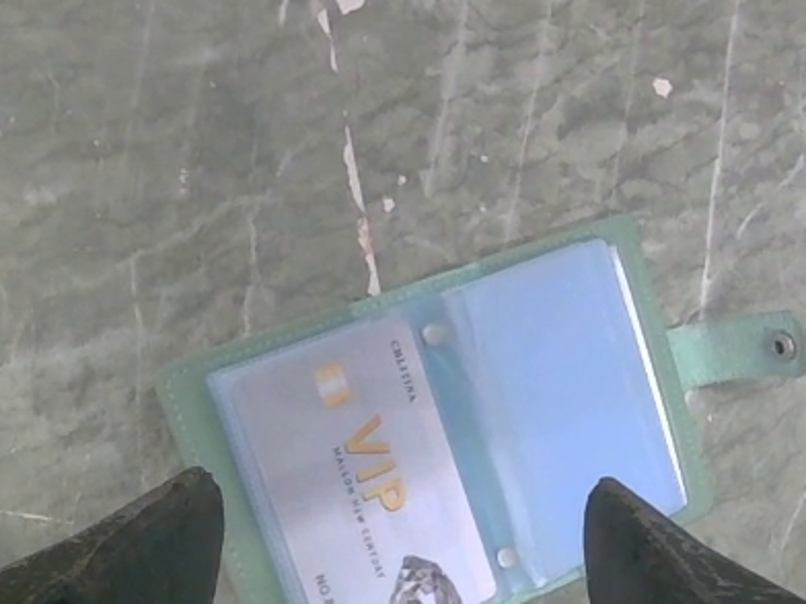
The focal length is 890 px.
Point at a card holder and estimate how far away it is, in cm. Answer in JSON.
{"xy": [406, 430], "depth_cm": 25.2}
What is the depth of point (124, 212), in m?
0.233
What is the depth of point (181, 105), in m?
0.240
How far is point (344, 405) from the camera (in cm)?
24.5
